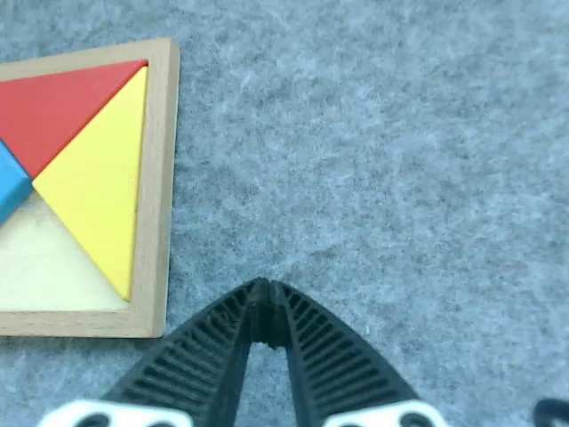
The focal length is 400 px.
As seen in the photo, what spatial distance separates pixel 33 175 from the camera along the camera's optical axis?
0.164 m

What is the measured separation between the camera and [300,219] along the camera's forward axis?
147mm

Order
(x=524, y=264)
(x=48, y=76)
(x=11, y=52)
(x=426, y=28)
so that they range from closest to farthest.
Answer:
(x=524, y=264), (x=426, y=28), (x=48, y=76), (x=11, y=52)

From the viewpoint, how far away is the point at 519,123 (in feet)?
0.452

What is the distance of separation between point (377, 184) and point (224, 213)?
58 millimetres

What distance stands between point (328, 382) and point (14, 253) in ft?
0.493

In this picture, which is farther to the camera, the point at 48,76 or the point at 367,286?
the point at 48,76

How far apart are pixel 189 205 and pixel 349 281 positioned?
0.225ft

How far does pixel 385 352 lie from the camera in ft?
0.436

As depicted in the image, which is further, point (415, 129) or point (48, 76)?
point (48, 76)

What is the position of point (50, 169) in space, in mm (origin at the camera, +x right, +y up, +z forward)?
(-99, 18, 163)

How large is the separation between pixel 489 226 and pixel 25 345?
181 mm

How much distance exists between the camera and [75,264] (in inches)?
6.30

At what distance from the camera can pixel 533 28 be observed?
143 millimetres

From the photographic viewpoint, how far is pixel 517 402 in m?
0.122

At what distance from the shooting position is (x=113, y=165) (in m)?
0.158

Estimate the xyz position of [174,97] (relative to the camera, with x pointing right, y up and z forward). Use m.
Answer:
(-0.049, 0.048, 0.165)
